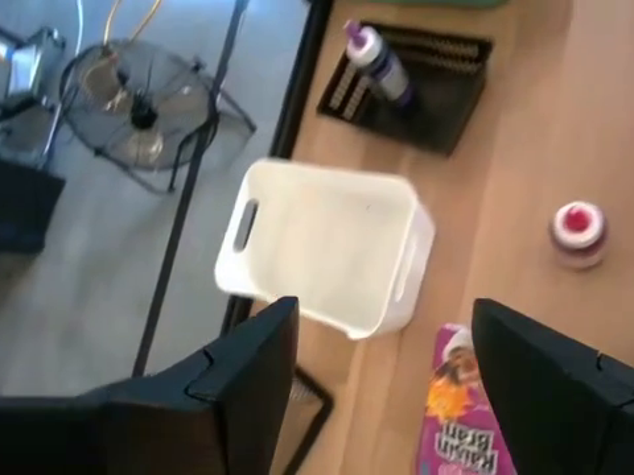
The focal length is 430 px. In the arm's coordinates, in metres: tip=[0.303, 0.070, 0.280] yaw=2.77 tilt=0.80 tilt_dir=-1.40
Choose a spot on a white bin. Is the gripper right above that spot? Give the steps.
White bin: pixel (336, 248)
Where the gripper would land: (522, 360)
Offset right in the picture ≈ -0.174 m
Offset up in the picture ≈ 0.121 m
Picture right, in the arm's axes = (cos(yaw), sin(yaw)) = (cos(2.77), sin(2.77)) = (-0.932, 0.363)
Picture up, in the arm's axes = (-sin(yaw), cos(yaw)) = (-0.363, -0.932)
Move = offset right · picture right + offset up · picture up = -0.174 · (-0.932, 0.363) + 0.121 · (-0.363, -0.932) = (0.118, -0.176) m
Target = tip + move = (0.303, 0.070) + (0.118, -0.176) = (0.421, -0.106) m
Length of the move = √(0.118² + (-0.176)²) = 0.212 m
Lined up (within 0.02 m)? 0.212 ≥ 0.02, so no
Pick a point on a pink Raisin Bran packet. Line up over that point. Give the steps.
Pink Raisin Bran packet: pixel (462, 443)
Where the gripper would land: (522, 360)
Offset right in the picture ≈ -0.046 m
Offset up in the picture ≈ -0.062 m
Picture right, in the arm's axes = (cos(yaw), sin(yaw)) = (cos(2.77), sin(2.77)) = (-0.932, 0.363)
Picture up, in the arm's axes = (-sin(yaw), cos(yaw)) = (-0.363, -0.932)
Move = offset right · picture right + offset up · picture up = -0.046 · (-0.932, 0.363) + (-0.062) · (-0.363, -0.932) = (0.065, 0.041) m
Target = tip + move = (0.303, 0.070) + (0.065, 0.041) = (0.368, 0.111) m
Length of the move = √(0.065² + 0.041²) = 0.077 m
Lined up to begin with (within 0.02 m)? 0.077 ≥ 0.02, so no
